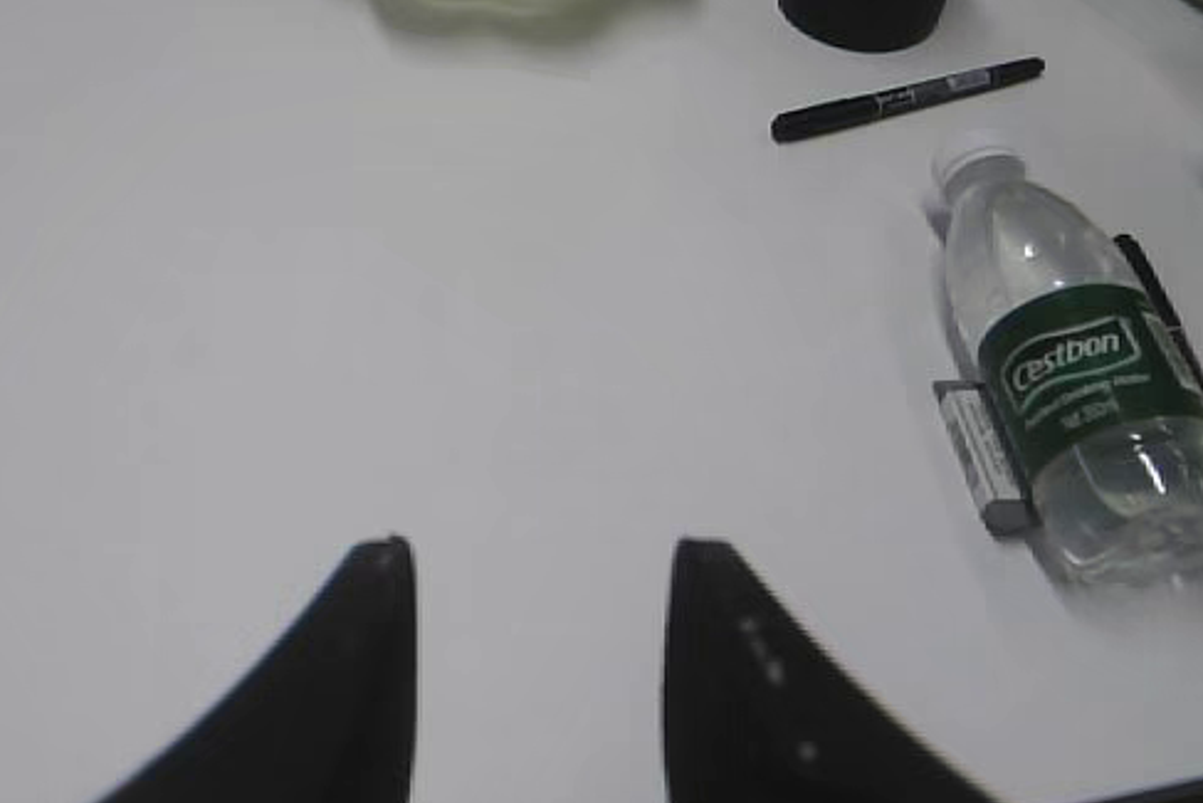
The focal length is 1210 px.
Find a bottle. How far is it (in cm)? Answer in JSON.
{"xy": [1130, 458], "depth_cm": 36.0}
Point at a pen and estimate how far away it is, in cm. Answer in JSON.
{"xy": [848, 112], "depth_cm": 52.7}
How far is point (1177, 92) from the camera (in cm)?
55.4
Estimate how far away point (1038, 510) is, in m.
0.384
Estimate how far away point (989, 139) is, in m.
0.463
